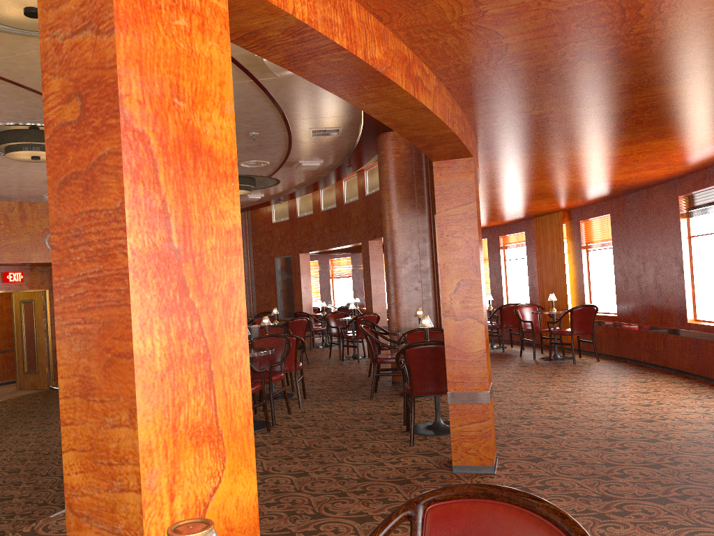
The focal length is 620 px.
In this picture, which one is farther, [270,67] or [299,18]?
[270,67]

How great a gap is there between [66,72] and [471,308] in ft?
10.1

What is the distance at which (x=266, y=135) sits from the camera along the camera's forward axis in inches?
302

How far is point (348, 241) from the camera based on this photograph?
11.7 m

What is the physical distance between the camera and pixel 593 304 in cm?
856

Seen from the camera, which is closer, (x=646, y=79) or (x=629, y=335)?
(x=646, y=79)

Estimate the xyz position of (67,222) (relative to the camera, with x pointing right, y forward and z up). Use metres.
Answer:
(-0.63, 1.35, 0.12)

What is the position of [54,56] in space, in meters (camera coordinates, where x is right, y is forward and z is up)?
(-0.66, 1.36, 0.48)

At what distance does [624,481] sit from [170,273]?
3317mm

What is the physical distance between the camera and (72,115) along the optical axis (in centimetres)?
133

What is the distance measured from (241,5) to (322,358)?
978 cm

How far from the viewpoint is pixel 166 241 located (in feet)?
4.35

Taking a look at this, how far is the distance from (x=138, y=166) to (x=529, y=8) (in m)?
1.68

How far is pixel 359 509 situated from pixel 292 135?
5.32 metres

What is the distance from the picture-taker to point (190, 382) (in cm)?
136

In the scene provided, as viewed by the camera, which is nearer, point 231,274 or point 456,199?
point 231,274

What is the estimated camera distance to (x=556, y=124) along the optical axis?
13.5ft

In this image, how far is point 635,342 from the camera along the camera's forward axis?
27.0ft

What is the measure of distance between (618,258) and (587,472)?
5.33m

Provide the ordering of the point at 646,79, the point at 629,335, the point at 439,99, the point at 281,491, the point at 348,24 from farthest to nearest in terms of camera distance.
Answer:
the point at 629,335
the point at 281,491
the point at 646,79
the point at 439,99
the point at 348,24

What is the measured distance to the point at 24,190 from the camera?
1026 cm

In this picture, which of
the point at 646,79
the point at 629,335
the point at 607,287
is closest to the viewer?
the point at 646,79

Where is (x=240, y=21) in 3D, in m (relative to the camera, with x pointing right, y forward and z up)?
(-0.34, 1.80, 0.74)
